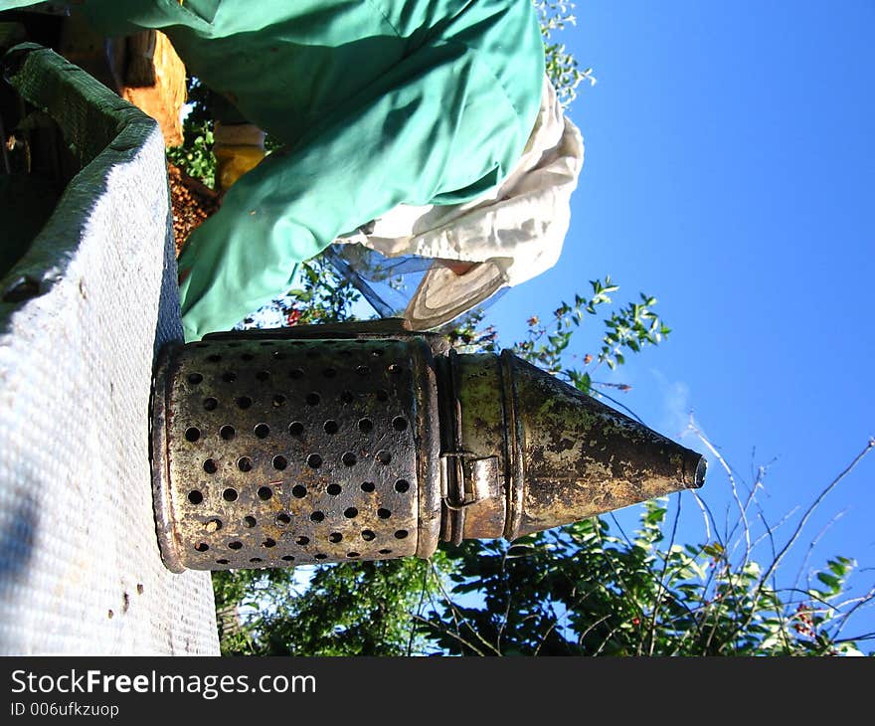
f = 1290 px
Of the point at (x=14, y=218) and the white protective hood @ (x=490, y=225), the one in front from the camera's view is the point at (x=14, y=218).
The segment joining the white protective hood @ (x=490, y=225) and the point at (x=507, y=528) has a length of 0.61 m.
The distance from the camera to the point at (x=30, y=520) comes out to 1.02 m.
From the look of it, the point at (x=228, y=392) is 1.28 m from the camera.
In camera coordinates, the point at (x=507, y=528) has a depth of 1.33 m.
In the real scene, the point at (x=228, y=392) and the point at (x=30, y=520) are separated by 0.30 m, point to point.
